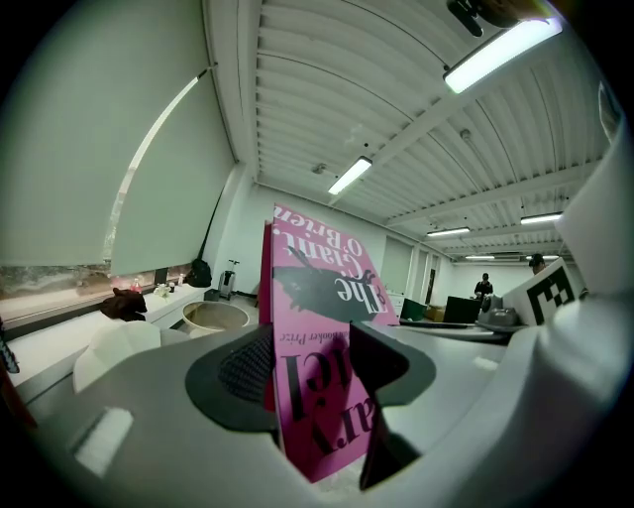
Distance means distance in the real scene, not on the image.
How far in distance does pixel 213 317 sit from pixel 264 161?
2.942 metres

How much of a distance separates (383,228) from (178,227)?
4955mm

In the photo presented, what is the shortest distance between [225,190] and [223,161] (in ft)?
1.765

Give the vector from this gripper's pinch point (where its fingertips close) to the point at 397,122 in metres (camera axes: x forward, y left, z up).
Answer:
(1.197, -1.029, 1.575)

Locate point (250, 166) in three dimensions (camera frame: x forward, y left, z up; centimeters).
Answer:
(260.2, 119.4, 165.0)

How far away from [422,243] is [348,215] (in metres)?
3.365

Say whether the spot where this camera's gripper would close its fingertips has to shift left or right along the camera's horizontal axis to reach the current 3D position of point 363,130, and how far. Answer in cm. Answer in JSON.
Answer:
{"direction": "right", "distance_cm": 68.0}

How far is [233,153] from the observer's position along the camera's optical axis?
2132 millimetres

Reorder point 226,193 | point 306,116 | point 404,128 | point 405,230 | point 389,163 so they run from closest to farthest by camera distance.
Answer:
point 404,128 → point 306,116 → point 389,163 → point 226,193 → point 405,230

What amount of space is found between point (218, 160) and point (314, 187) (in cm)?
223.8

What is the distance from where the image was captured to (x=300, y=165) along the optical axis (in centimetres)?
272.5

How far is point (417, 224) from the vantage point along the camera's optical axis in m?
3.918

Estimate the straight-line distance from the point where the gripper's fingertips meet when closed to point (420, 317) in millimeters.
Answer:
5975

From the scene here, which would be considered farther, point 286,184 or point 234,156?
point 286,184

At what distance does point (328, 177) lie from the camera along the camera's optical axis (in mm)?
2918

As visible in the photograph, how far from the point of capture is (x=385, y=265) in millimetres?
4460

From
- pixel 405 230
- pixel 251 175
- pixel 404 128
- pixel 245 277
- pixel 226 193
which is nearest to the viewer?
pixel 404 128

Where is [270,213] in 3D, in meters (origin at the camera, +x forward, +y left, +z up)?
(3.519, 0.973, 0.881)

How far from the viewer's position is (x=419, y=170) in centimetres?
194.5

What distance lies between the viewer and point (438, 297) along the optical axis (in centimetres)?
494.7

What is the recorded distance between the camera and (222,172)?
6.672ft

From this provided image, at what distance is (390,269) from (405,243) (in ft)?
3.882

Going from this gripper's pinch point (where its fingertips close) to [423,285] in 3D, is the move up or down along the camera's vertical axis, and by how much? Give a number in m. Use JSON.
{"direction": "down", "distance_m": 1.342}

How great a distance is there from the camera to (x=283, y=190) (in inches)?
138.28

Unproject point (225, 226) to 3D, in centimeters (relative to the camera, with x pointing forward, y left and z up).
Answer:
(233.9, 146.1, 39.7)

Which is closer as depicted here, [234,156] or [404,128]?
[404,128]

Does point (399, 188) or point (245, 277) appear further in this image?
point (245, 277)
